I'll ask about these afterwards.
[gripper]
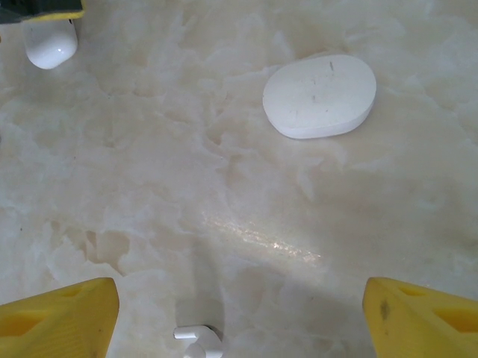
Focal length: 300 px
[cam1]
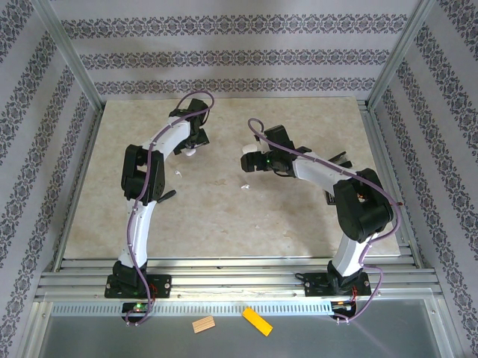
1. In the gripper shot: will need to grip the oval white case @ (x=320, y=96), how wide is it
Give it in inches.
2.3 inches
